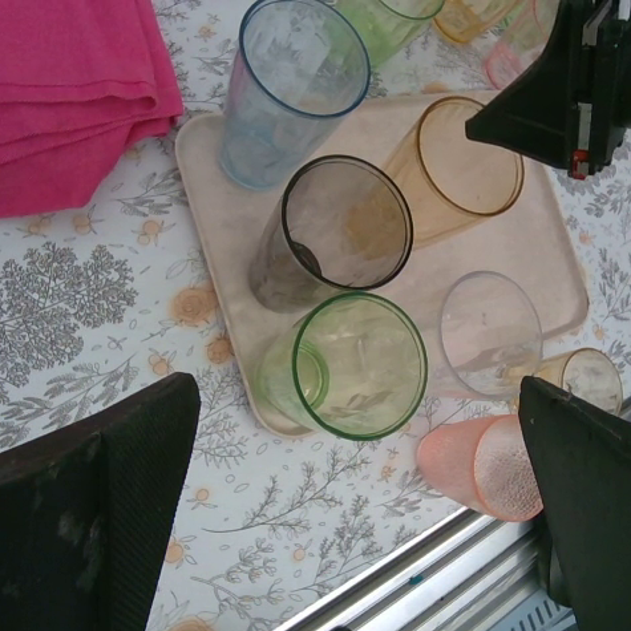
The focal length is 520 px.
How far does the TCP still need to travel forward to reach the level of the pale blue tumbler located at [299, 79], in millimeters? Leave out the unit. 270
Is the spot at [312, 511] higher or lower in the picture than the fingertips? lower
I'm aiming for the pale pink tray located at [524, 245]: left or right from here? right
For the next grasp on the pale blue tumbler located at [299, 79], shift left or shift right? left
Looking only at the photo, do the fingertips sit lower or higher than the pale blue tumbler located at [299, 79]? lower
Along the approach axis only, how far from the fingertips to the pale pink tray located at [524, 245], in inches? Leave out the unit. 13.0
